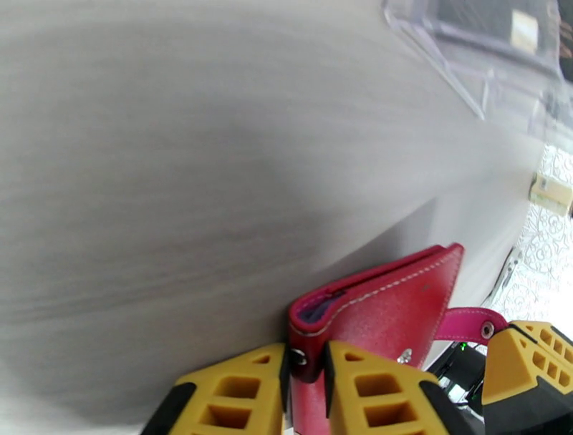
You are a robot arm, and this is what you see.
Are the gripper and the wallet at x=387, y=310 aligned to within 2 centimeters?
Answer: No
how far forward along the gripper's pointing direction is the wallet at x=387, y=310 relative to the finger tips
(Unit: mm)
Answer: 10
